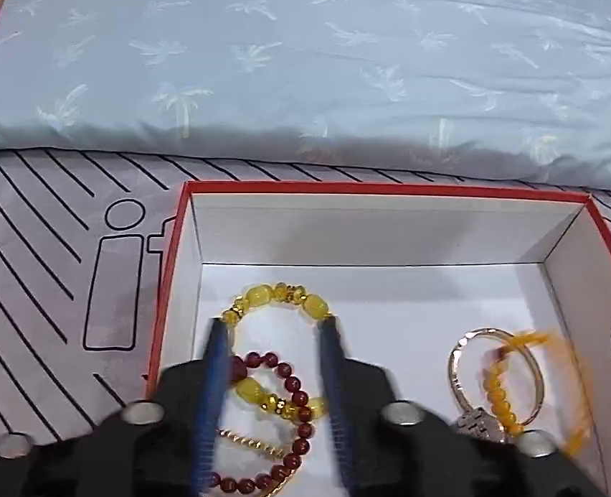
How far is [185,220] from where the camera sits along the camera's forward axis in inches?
7.67

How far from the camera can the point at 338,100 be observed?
0.972ft

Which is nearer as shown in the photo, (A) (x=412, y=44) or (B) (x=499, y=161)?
(B) (x=499, y=161)

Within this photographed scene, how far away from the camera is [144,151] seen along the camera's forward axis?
284 millimetres

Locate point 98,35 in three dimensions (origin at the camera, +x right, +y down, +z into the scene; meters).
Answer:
(-0.184, -0.189, 0.330)

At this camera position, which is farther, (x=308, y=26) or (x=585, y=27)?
(x=585, y=27)

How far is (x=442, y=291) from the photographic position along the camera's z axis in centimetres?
25.1

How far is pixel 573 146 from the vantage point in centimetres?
29.6

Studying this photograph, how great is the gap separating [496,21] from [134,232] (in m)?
0.45

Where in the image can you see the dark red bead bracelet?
[272,420]

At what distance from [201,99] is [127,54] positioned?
0.10 m

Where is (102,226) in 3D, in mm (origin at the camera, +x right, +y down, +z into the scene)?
(-126, -12, 255)

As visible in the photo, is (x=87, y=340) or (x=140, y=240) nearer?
(x=87, y=340)

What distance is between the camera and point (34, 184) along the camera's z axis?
26.8cm

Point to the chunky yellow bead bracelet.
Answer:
(277,293)

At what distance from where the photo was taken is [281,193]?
20.7cm

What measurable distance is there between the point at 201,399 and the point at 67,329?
165 millimetres

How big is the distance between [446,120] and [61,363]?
288mm

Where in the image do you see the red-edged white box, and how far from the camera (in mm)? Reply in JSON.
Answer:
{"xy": [387, 197], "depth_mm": 213}

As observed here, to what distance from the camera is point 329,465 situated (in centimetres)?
18.8
